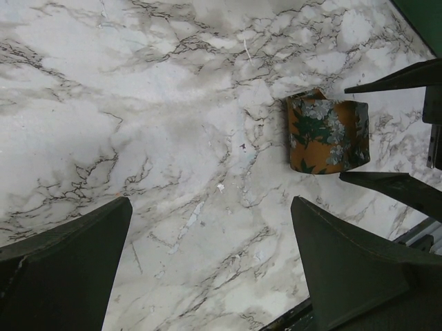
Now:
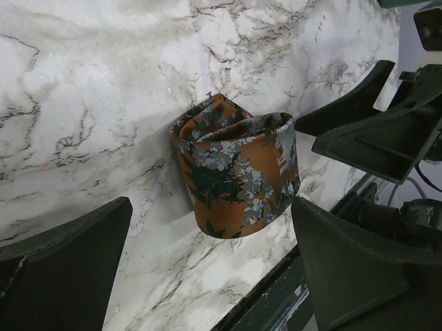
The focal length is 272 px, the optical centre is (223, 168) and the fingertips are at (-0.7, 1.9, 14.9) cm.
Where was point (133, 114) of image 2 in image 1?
[180, 161]
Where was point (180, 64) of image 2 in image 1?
[220, 123]
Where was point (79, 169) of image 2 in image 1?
[138, 199]
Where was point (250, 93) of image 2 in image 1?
[281, 144]
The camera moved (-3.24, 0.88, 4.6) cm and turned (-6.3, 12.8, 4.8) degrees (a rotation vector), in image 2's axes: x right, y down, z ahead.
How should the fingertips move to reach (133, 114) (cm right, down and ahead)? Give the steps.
Match in image 1: (180, 161)
Lens distortion: small
Corrected for the turn = (180, 161) rotated by (6.3, -12.8, -4.8) degrees = (112, 136)
Parallax in y = 136 - 114 = 22 px
Pixels from centre = 136 - 168 = -32 px
Depth = (focal length * move down - pixels from centre * move ahead) / parallax = (272 * 0.88 - (-32) * 4.6) / 22 = (239.36 - (-147.2)) / 22 = 386.56 / 22 = 17.6 cm
Right of the camera = (x - centre x) * depth / focal length = (133 - 223) * 17.6 / 272 = -5.8 cm
Down from the camera = (y - centre y) * depth / focal length = (114 - 168) * 17.6 / 272 = -3.5 cm
From the fingertips = (right, down, depth) - fingertips = (-5.8, -3.5, 17.6) - (-0.7, 1.9, 14.9) = (-5.1, -5.4, 2.7) cm
Is that point where the fingertips would close? no
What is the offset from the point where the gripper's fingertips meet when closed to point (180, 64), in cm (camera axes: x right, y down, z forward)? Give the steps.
Match in image 1: (220, 123)
Lens distortion: small
Corrected for the turn = (220, 123) rotated by (6.3, -12.8, -4.8) degrees = (152, 93)
Parallax in y = 93 - 64 = 29 px
Pixels from centre = 93 - 168 = -75 px
Depth = (focal length * move down - pixels from centre * move ahead) / parallax = (272 * 0.88 - (-75) * 4.6) / 29 = (239.36 - (-345)) / 29 = 584.36 / 29 = 20.2 cm
Right of the camera = (x - centre x) * depth / focal length = (180 - 223) * 20.2 / 272 = -3.2 cm
Down from the camera = (y - centre y) * depth / focal length = (64 - 168) * 20.2 / 272 = -7.7 cm
From the fingertips = (right, down, depth) - fingertips = (-3.2, -7.7, 20.2) - (-0.7, 1.9, 14.9) = (-2.5, -9.6, 5.3) cm
Is that point where the fingertips would close? no
